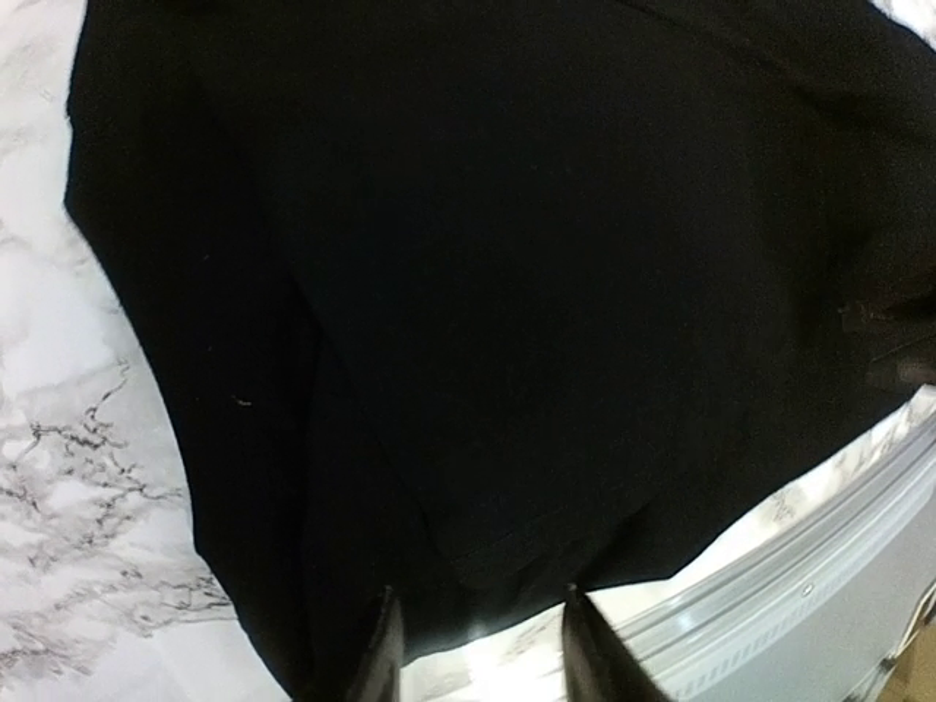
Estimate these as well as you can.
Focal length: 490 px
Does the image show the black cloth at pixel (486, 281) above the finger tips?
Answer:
Yep
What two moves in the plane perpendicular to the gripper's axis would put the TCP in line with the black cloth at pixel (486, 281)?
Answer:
Right by 0.2 cm; up by 4.7 cm
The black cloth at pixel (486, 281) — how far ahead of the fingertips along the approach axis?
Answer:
8.3 cm
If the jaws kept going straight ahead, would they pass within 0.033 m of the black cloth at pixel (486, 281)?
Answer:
Nope
